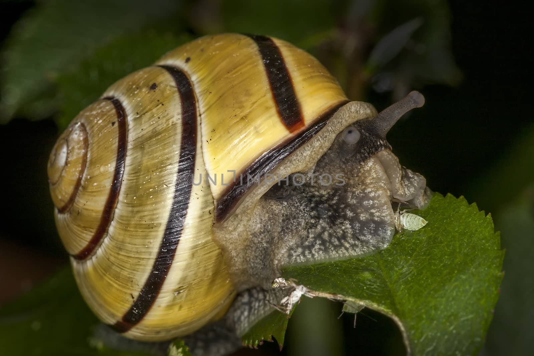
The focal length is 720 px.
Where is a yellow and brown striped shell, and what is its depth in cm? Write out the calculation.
Pixel: (160, 168)
Edge pixels: (89, 305), (273, 38)
Size in pixels = sqrt((273 - 89)**2 + (305 - 38)**2) = 324 px
Physical size ~ 2.0 cm
Distance = focal length * physical size / size in pixels = 720 * 2.0 / 324 = 4.4 cm
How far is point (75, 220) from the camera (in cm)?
4.6
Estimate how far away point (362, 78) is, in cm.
5.8
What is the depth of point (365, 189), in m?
0.04
